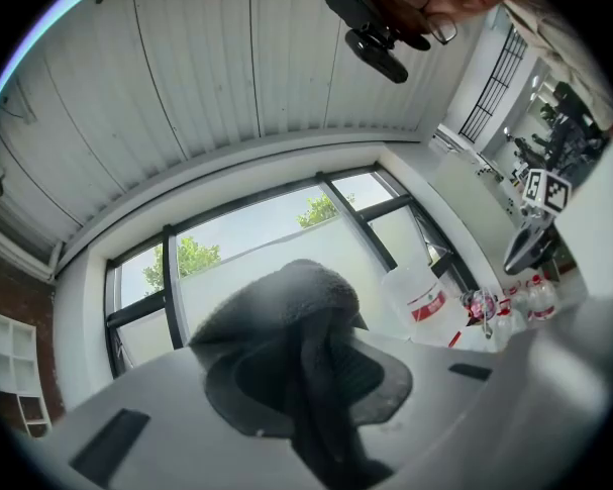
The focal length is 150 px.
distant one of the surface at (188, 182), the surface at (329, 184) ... the surface at (329, 184)
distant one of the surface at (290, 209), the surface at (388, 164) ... the surface at (388, 164)
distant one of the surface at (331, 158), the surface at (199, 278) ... the surface at (331, 158)
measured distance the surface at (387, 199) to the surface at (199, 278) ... 2.16 m
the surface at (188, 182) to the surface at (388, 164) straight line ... 2.27 m
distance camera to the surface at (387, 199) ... 1.72 m
